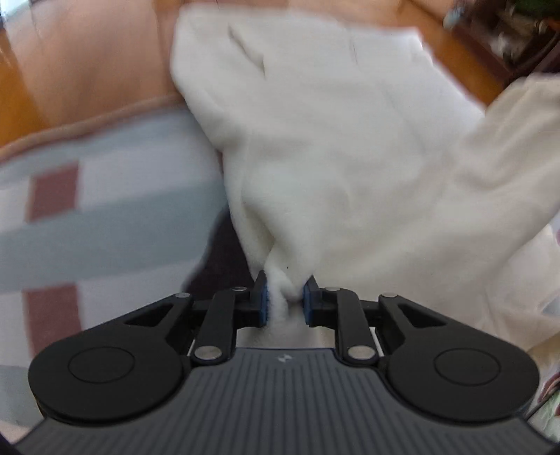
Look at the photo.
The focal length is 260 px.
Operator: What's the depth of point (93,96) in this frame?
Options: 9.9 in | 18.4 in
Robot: 9.9 in
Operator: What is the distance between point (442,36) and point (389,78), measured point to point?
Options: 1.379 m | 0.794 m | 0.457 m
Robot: 0.794 m
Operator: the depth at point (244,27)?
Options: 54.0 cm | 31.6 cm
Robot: 31.6 cm
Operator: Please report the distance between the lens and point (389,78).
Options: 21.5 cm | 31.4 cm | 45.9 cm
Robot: 31.4 cm
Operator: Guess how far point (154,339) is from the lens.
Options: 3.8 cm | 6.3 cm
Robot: 6.3 cm
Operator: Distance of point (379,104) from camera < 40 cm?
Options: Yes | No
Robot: Yes
